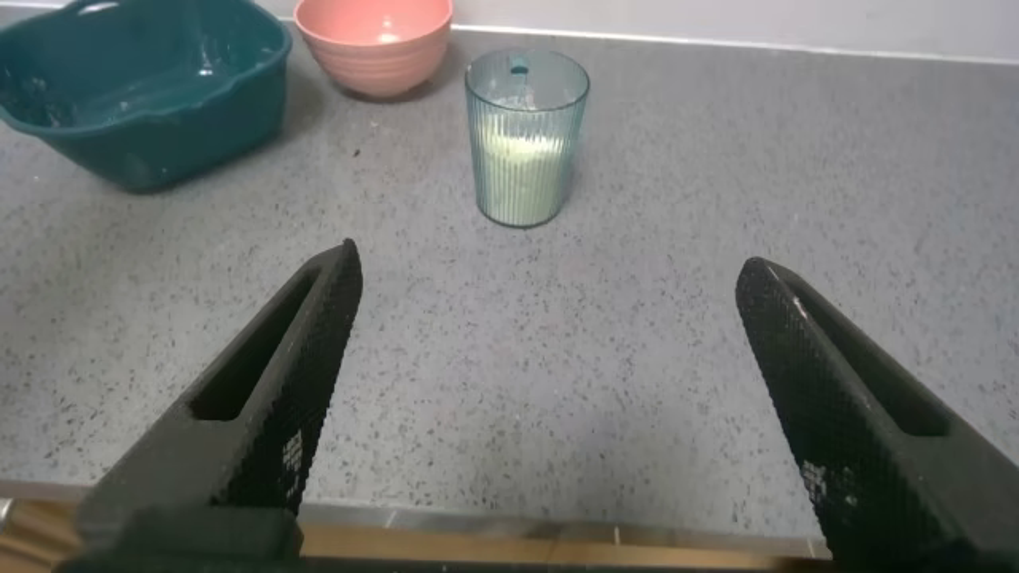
What's the actual width across the white powder seen at column 521, row 164 (inches)?
Answer:
2.1 in
Can you estimate how far the dark teal tray seen at column 142, row 88 is from the grey speckled tabletop seen at column 669, row 319 (inches)?
Answer:
20.7 in
For this image, determine the depth of the grey speckled tabletop seen at column 669, row 319. Measure in inches.
Answer:
14.0 in
Work out how far the white powder seen at column 521, row 164 is from the camera's viewpoint. Measure in inches.
Answer:
14.0 in
